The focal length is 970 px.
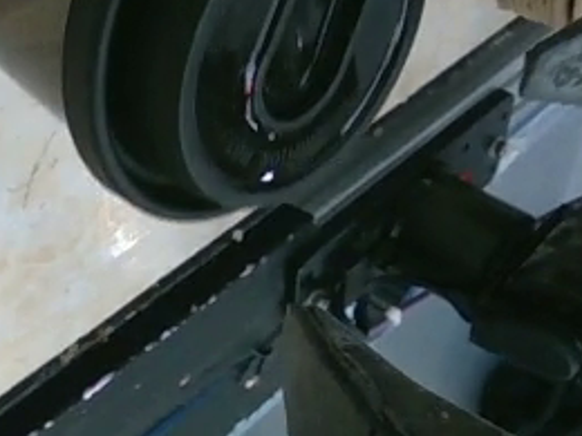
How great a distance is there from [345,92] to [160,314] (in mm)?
242

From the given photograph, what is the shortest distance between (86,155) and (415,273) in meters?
0.38

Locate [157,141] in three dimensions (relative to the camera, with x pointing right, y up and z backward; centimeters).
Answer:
(-2.5, 1.4, -17.4)

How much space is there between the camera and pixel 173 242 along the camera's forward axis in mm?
404

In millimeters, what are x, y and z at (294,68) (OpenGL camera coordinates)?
(0, 29, -190)

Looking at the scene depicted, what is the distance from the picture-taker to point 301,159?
0.21 m

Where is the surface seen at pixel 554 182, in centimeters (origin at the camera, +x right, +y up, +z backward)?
(19.5, 2.8, -78.9)

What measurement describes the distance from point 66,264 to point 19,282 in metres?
0.02

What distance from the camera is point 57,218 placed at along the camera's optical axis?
33.5cm

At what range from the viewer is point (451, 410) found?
103 mm

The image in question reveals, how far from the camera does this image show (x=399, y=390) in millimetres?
110

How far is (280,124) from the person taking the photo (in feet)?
0.64

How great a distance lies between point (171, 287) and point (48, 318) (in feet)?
0.25

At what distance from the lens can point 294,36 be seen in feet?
0.61

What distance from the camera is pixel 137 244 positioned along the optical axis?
385 millimetres

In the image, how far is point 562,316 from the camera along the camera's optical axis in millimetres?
480

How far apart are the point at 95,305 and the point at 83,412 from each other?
0.06 metres
